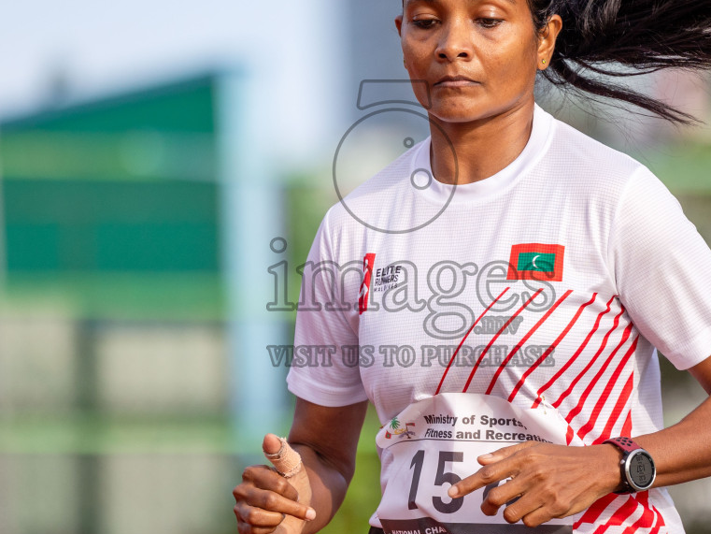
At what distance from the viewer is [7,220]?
23.1 meters

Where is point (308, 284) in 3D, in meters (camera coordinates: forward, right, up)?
(5.75, -0.09, -0.03)

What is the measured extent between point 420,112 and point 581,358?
1956 mm

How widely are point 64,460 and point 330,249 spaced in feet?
28.8

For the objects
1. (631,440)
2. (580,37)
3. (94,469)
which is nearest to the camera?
(631,440)

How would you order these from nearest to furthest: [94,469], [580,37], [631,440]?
[631,440]
[580,37]
[94,469]

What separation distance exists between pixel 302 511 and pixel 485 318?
0.47 m

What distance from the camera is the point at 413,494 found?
17.0ft

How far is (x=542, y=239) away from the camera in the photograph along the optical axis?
198 inches

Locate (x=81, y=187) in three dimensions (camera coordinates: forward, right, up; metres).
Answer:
(18.09, -1.63, 0.47)

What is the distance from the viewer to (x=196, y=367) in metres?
14.6

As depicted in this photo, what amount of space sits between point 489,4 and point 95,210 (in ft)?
41.8

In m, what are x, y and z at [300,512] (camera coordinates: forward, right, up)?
(5.14, -0.09, -0.42)

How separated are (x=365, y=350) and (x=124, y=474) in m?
9.12

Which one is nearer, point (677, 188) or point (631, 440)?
point (631, 440)

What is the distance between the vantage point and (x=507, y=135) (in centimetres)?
531

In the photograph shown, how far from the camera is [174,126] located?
2458cm

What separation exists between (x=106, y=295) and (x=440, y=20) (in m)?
9.24

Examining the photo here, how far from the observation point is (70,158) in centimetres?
1483

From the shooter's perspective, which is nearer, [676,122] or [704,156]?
[676,122]

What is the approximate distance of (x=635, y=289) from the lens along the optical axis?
496cm

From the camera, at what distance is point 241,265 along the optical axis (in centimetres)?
1559
